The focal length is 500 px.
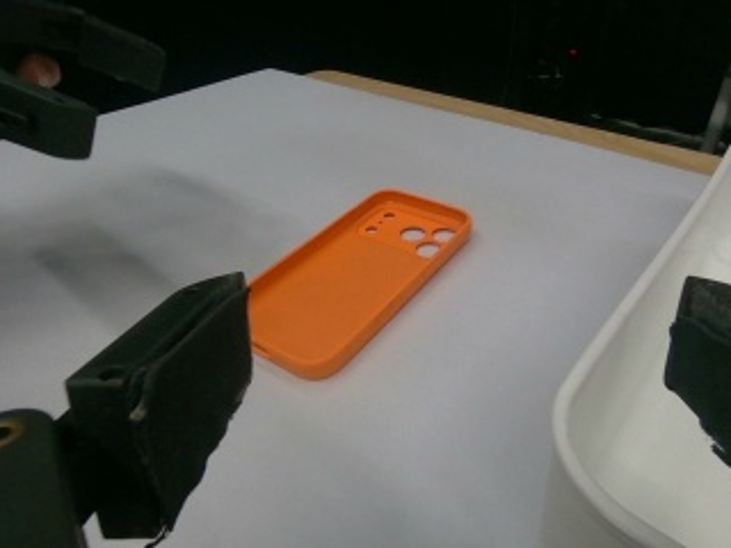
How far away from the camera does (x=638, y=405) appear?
0.641 ft

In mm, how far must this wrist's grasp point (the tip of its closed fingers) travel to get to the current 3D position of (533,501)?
105

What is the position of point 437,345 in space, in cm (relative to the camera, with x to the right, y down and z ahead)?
(3.5, 3.5, 23.8)

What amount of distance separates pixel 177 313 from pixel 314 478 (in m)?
0.134

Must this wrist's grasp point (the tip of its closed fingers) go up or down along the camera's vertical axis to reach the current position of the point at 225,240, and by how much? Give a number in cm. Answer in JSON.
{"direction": "up", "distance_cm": 2.8}

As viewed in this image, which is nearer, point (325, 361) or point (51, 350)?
point (325, 361)

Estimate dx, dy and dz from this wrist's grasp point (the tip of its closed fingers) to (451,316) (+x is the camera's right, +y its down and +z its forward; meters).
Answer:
(0.026, 0.016, 0.143)

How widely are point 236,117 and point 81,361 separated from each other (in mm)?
340

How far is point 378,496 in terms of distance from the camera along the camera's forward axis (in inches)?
7.11

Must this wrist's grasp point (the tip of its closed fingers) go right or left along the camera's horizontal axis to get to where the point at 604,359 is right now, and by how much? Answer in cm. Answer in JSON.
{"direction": "right", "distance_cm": 3.7}

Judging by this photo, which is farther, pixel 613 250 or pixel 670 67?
pixel 670 67

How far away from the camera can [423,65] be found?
154.4 cm

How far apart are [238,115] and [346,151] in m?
0.158

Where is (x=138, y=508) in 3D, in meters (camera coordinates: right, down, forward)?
(-0.029, 0.030, 0.066)

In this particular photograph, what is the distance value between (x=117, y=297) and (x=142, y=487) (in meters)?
0.250

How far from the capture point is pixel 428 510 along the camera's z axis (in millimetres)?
174

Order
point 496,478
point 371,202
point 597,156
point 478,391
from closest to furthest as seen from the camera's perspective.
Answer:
1. point 496,478
2. point 478,391
3. point 371,202
4. point 597,156

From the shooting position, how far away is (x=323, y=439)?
0.664 feet

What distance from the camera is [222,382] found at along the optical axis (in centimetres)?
8.1

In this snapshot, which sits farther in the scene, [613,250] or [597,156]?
[597,156]

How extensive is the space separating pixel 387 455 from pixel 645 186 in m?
0.290

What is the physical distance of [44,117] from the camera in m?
0.194

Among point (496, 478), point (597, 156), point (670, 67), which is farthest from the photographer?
point (670, 67)

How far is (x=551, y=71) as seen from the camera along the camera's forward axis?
173.8 cm

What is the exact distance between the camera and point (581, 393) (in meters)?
0.101

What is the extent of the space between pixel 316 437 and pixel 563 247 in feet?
0.617

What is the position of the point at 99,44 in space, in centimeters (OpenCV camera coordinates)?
(-14.1, -12.2, 27.6)
